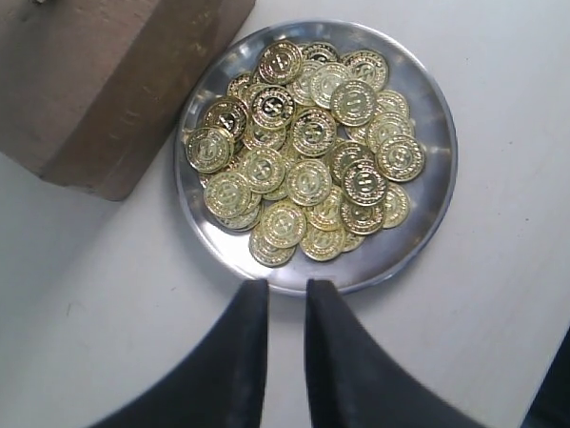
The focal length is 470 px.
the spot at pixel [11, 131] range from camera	10.3 in.
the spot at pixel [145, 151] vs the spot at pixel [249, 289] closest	The spot at pixel [249, 289].
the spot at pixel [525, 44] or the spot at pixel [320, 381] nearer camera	The spot at pixel [320, 381].
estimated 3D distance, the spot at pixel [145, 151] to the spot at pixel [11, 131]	3.6 in.
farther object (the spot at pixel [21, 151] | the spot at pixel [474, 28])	The spot at pixel [474, 28].
